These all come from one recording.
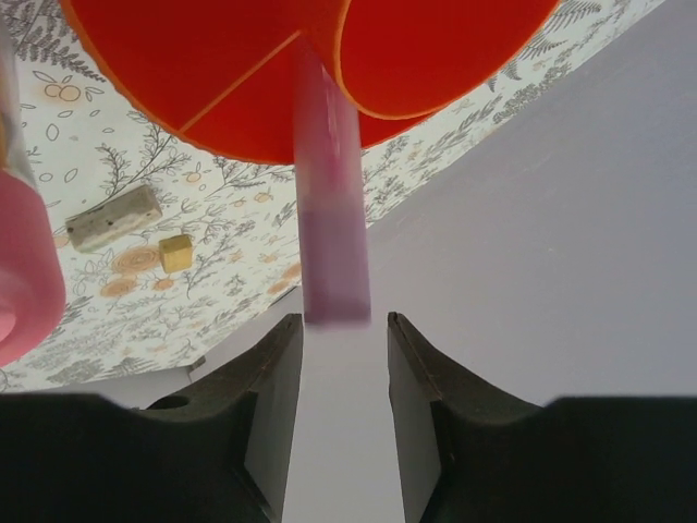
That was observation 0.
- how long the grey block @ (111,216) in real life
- 5.6 cm
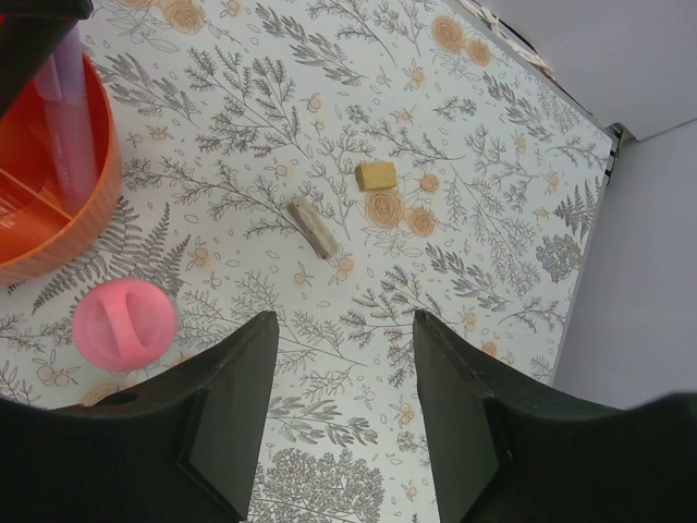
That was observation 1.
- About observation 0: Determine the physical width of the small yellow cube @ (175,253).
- 2.3 cm
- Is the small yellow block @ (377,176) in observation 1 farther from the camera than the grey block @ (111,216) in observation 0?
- yes
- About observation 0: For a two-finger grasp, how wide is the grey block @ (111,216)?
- 2.4 cm
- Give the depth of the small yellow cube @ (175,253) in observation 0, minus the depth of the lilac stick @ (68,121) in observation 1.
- 10.2 cm
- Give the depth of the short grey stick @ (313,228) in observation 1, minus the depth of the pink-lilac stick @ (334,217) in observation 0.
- 19.8 cm
